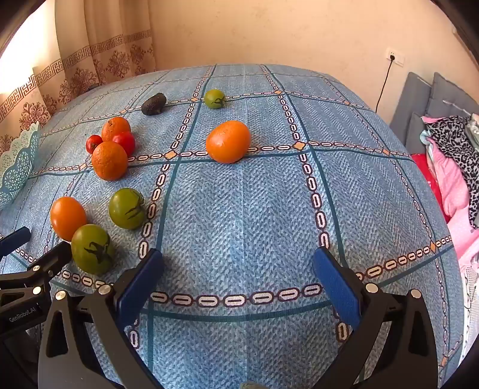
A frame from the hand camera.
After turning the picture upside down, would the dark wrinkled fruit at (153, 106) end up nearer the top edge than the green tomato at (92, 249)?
No.
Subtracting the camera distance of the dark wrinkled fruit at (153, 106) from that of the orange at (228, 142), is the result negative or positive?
Negative.
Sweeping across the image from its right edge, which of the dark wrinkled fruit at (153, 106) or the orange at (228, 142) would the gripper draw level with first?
The orange.
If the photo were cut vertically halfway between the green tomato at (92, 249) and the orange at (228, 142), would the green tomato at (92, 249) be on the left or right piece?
Left.
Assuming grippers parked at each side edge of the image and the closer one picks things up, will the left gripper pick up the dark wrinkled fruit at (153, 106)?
Yes.
